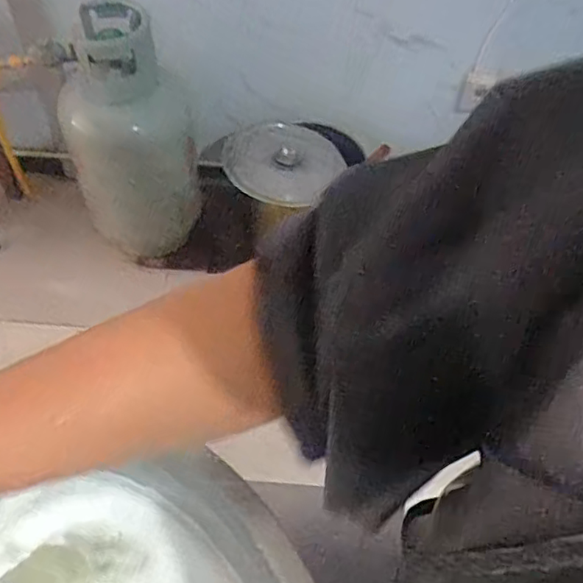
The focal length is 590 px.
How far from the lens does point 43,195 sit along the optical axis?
160.0 centimetres

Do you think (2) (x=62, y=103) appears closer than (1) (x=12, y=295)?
Yes

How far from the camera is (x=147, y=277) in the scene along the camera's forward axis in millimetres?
1637

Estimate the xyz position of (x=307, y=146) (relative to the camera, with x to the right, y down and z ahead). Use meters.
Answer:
(0.039, -0.359, 1.461)

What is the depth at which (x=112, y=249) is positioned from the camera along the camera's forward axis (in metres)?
1.593

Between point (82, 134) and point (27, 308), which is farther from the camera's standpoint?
point (27, 308)

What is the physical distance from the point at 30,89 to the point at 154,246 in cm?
49.9

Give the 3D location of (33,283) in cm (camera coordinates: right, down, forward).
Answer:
(-68.0, -2.2, 155.2)

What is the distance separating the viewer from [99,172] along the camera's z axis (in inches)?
55.17

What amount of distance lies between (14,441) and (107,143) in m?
1.179

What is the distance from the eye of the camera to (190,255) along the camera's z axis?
1616mm

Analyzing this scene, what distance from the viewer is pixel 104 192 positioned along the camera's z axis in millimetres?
1448

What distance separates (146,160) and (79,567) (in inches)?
41.66

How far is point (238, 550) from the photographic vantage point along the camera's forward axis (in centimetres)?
43.3

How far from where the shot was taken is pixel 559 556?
189 millimetres

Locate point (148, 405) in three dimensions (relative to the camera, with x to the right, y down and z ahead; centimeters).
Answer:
(-6.4, 5.0, 26.1)

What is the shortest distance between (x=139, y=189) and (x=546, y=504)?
1345 millimetres

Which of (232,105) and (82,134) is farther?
(232,105)

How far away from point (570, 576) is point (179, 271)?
4.979 feet

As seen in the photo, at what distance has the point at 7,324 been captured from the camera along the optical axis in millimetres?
1502

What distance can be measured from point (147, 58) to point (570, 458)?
4.364 feet
